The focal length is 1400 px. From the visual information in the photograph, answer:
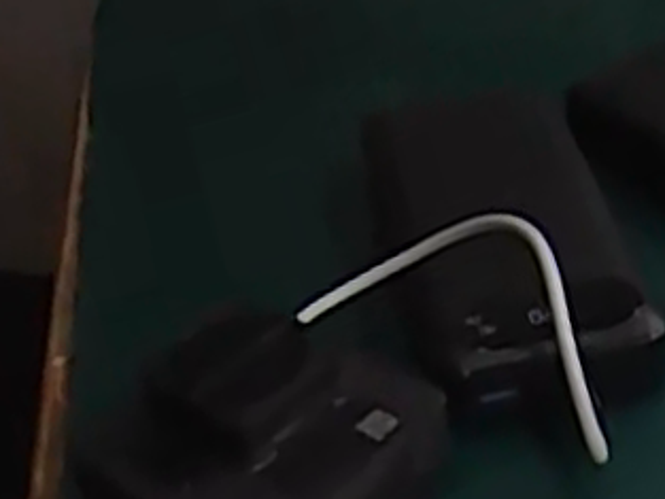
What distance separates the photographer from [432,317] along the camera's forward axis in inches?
16.28

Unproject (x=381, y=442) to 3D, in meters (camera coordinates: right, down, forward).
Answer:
(0.013, 0.051, 0.368)

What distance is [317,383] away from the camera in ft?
1.241

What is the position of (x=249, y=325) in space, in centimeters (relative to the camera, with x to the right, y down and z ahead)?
(-2.2, 2.1, 38.6)

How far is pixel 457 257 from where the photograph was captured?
0.413 meters

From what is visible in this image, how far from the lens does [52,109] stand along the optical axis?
4.259 ft

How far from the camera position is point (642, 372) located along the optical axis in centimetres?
40.6

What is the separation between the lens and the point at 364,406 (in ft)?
1.261

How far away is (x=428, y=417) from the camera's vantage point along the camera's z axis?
38.1 cm

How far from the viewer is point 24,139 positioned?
4.452 feet

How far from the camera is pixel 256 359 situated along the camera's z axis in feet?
1.216

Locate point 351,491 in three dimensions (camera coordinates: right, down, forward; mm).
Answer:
(5, 62, 358)
